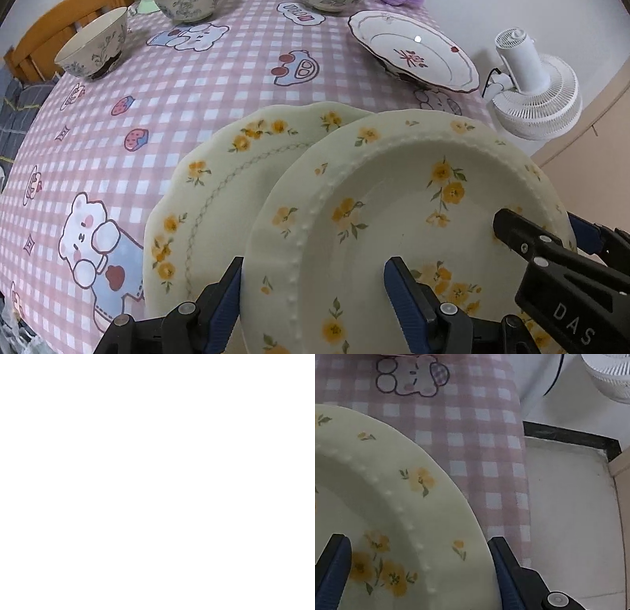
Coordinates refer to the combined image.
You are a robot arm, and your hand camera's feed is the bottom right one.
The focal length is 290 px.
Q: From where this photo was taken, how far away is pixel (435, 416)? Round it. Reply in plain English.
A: The depth is 9 inches.
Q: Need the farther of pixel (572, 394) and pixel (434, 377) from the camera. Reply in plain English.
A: Pixel (572, 394), by depth.
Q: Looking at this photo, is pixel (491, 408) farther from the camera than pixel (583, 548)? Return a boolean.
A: false
